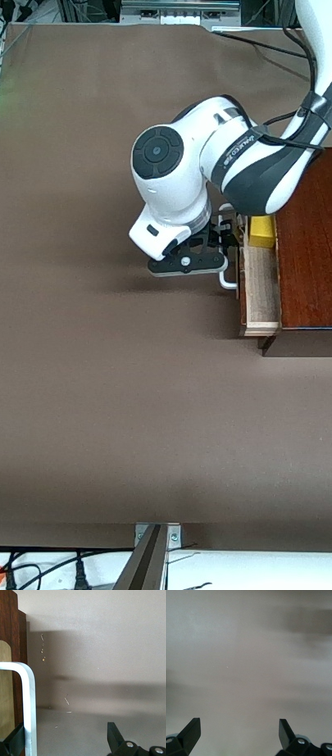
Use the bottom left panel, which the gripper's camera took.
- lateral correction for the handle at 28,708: Left 3.8 cm.
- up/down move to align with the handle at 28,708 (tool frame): Up 3.1 cm.
